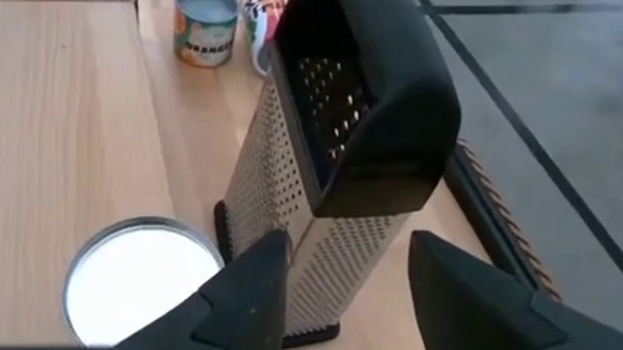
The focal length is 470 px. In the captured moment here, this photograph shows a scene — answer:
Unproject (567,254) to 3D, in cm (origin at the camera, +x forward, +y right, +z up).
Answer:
(158.2, 85.5, -26.8)

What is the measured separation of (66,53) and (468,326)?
0.412 meters

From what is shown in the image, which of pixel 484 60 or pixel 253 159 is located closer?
pixel 253 159

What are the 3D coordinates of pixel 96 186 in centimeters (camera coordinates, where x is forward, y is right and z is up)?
(32.7, -15.1, -0.8)

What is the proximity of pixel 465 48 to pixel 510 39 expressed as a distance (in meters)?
0.310

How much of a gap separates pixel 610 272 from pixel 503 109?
72.9 cm

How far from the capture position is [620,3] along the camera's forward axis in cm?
279.7

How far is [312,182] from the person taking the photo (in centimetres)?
20.3

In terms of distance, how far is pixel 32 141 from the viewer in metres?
0.335

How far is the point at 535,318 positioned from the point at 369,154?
116 millimetres

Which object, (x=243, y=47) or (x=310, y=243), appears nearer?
(x=310, y=243)

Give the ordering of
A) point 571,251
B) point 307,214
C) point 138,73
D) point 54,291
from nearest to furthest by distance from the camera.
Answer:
point 307,214
point 54,291
point 138,73
point 571,251

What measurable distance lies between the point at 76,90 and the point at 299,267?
0.252 meters

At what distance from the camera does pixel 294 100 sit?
0.228 meters

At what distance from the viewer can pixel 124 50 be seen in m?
0.410

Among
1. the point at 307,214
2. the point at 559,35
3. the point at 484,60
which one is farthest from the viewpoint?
the point at 559,35

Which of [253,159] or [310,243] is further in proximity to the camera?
[253,159]

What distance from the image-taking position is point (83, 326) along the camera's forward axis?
0.185m

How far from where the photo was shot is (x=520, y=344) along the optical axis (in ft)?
0.207

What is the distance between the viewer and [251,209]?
12.18 inches

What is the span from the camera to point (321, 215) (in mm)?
203

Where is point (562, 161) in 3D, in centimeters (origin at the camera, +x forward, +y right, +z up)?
(184.9, 98.0, 5.1)

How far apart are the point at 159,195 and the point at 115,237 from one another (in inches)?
5.05
